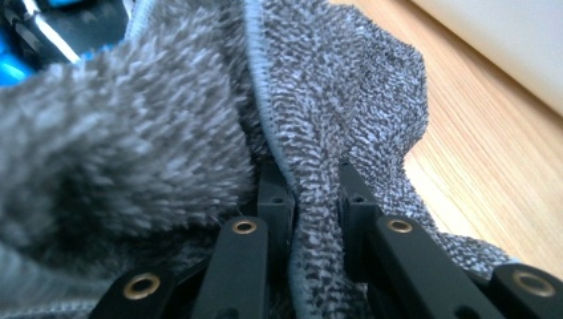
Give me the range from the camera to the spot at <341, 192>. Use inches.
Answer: 3.1 inches from the camera.
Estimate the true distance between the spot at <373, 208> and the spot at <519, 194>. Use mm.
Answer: 124 millimetres or so.
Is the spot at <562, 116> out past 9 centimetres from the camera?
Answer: yep
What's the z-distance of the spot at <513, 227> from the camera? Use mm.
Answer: Its depth is about 139 millimetres.
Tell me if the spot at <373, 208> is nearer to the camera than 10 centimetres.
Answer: yep
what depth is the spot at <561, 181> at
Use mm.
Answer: Looks like 157 millimetres.
